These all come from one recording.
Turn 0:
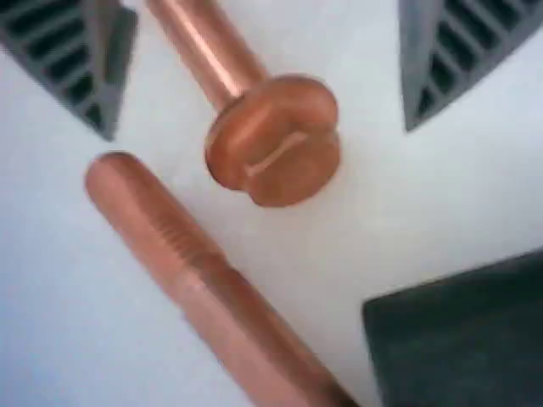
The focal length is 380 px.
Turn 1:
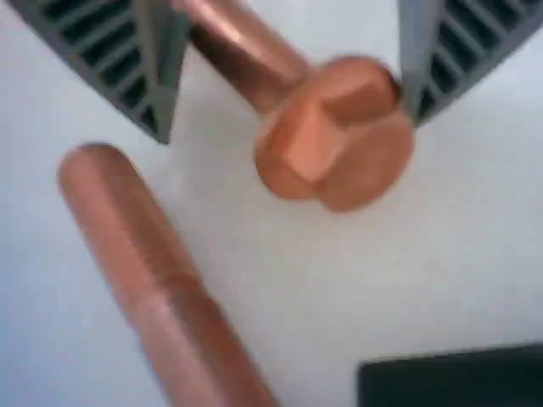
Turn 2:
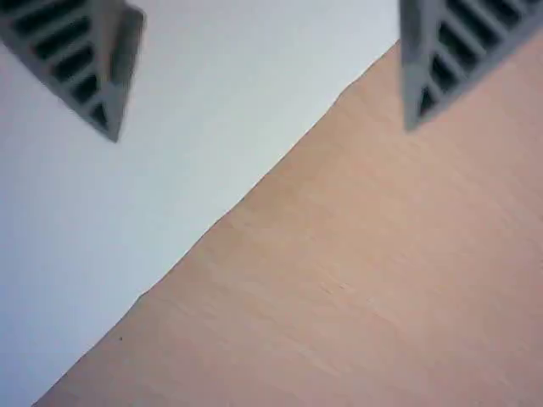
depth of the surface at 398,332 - 0.277 metres
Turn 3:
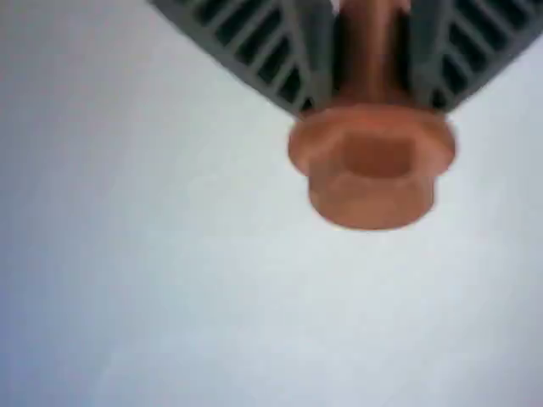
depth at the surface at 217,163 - 0.197 metres
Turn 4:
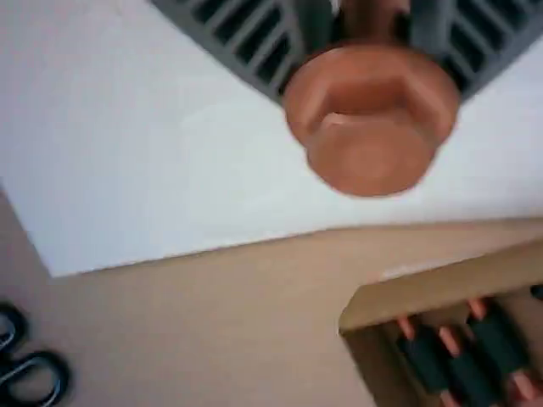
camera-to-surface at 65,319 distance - 0.314 metres
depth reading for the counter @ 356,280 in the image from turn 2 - 0.292 metres
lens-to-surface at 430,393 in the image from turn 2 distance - 0.252 metres
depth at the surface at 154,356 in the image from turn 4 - 0.309 metres
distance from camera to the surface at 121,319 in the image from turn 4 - 0.313 metres
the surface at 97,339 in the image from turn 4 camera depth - 0.313 metres
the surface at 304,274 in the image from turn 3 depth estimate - 0.213 metres
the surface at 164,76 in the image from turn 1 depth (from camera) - 0.162 metres
